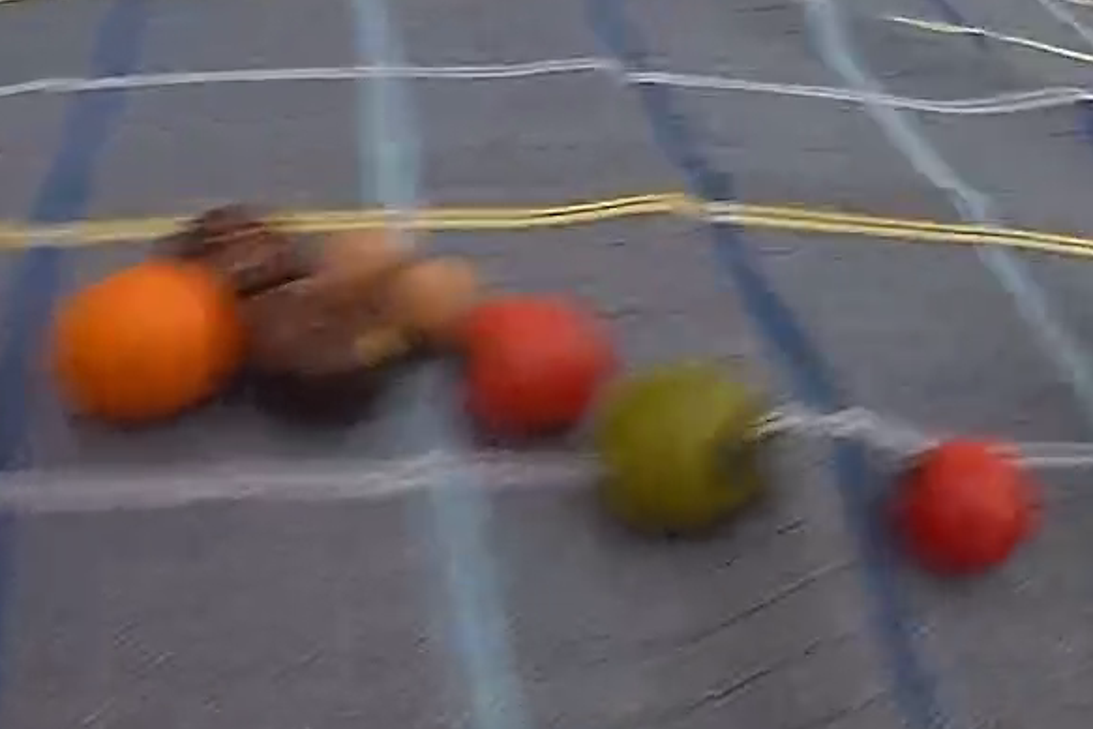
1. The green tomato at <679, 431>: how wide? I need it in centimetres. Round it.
A gripper closing on the green tomato at <679, 431> needs an opening of about 4 centimeters.
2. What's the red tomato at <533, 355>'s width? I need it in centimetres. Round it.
In reality, the red tomato at <533, 355> is 3 centimeters wide.
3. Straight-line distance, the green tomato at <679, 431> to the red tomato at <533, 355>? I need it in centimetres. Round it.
The Euclidean distance from the green tomato at <679, 431> to the red tomato at <533, 355> measures 4 centimeters.
